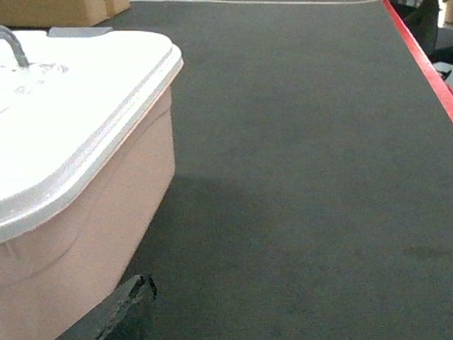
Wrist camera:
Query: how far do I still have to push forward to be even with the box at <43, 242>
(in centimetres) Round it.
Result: 13 centimetres
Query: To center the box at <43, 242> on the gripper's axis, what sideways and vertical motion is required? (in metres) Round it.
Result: Left 0.15 metres / down 0.09 metres
